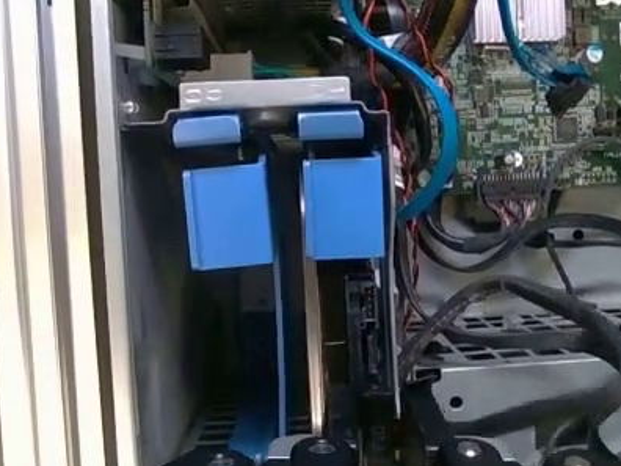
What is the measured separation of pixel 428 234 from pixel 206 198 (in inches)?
6.52

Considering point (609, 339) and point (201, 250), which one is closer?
point (201, 250)

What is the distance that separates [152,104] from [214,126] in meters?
0.03

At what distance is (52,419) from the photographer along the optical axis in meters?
0.31

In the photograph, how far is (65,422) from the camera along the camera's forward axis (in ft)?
1.03

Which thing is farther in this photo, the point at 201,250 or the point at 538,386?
the point at 538,386

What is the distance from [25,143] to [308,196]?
0.20 metres

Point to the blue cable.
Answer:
[446, 127]

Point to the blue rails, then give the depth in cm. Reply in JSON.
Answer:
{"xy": [229, 217], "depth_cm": 16.1}

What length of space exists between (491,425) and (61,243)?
217 mm

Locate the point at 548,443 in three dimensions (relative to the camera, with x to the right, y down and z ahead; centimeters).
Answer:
(8.4, 7.4, 21.6)

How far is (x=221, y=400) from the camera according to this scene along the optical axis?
0.879 ft

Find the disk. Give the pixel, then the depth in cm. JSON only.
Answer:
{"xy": [355, 330], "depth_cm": 16.7}

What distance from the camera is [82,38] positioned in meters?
0.15

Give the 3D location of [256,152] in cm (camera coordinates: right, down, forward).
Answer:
(-1.4, -2.2, 16.7)

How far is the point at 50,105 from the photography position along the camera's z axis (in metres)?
0.31

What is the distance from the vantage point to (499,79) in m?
0.29

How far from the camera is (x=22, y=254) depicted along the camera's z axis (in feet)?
1.02

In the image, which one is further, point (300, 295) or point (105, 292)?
point (300, 295)

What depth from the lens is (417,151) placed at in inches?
9.09
